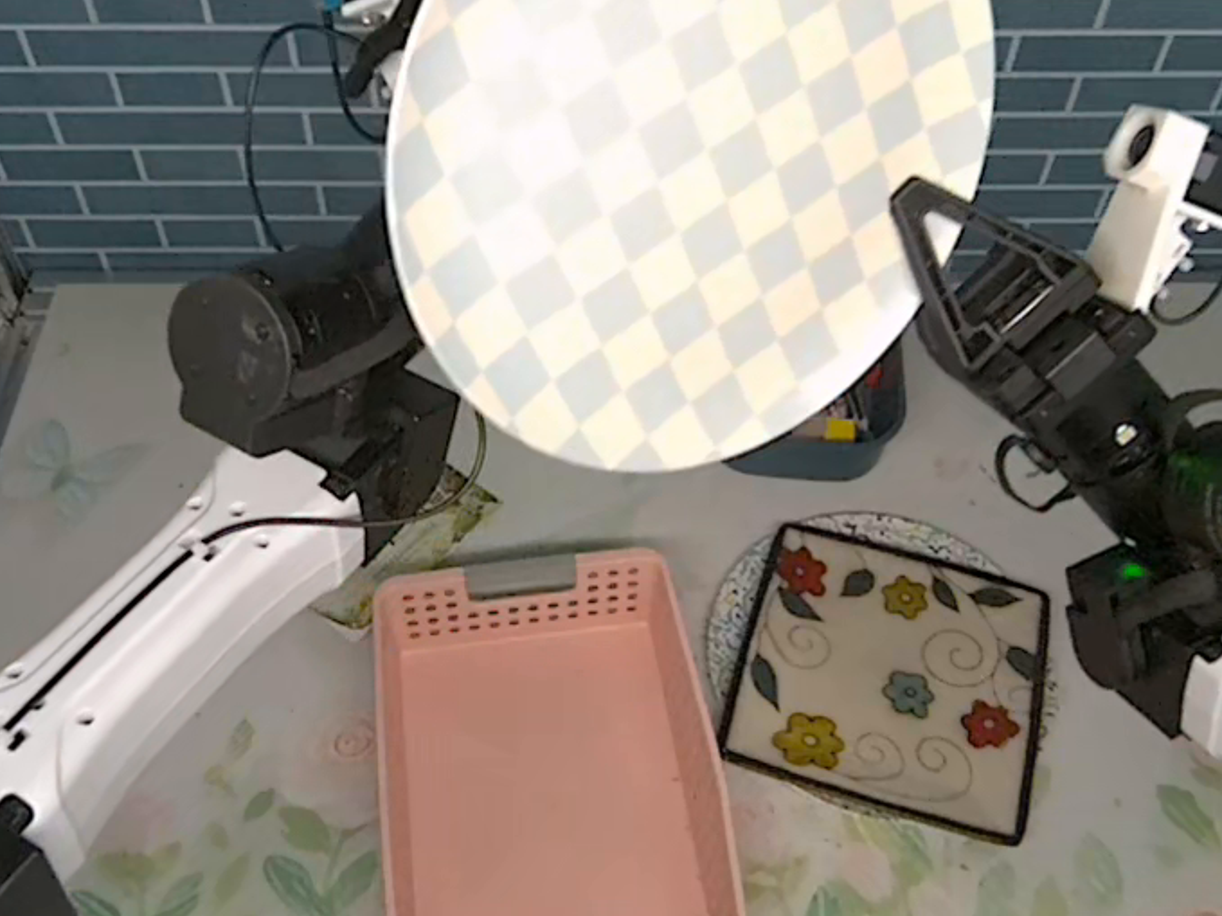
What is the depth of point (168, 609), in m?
0.492
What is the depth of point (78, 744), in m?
0.457
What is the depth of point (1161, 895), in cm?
88.5
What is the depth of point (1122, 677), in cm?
58.6
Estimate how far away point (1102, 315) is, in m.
0.535
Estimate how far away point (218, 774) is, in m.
0.927
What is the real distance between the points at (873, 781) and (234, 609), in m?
0.546
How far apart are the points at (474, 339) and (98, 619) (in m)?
0.175
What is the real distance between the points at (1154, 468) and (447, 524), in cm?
61.0
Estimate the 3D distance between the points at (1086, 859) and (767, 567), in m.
0.294
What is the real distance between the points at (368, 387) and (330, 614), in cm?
51.4
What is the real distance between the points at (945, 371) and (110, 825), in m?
0.376
